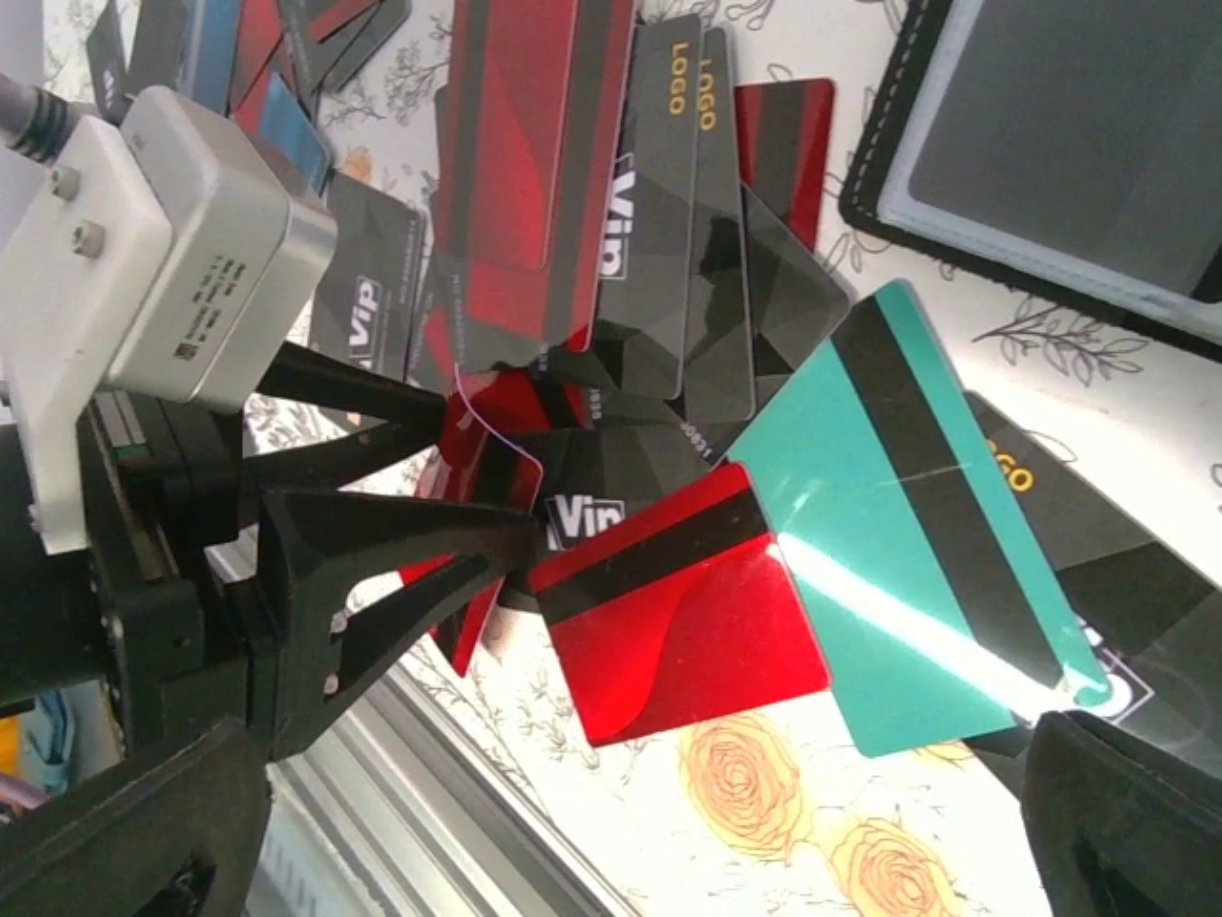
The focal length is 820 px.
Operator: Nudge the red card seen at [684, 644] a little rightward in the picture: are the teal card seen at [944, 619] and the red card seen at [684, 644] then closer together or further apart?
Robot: Closer together.
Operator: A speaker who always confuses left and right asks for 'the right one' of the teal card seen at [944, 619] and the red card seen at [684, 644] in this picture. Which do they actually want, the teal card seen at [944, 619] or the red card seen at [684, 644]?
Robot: The red card.
